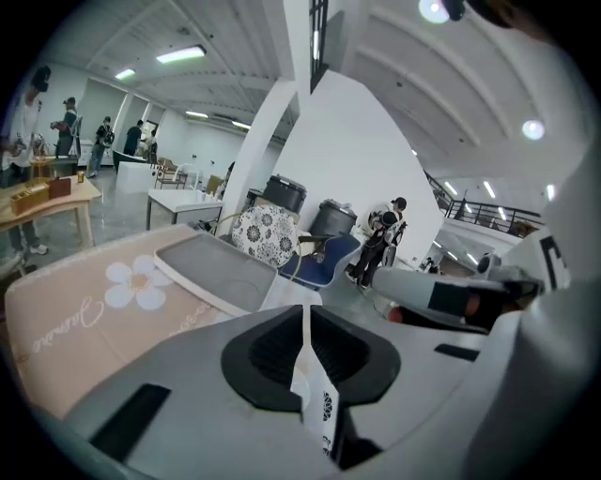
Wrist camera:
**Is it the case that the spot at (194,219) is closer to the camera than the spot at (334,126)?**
yes

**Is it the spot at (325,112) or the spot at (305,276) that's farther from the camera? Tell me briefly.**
Farther: the spot at (325,112)

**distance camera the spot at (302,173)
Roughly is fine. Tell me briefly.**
2.4 m or so.

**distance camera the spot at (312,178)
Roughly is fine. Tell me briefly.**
2.4 m.

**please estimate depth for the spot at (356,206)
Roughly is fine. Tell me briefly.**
2.6 m or so.

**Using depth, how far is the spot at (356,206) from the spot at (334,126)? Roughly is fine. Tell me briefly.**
approx 1.6 m

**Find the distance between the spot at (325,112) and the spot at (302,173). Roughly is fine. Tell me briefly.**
Looks like 1.3 m.

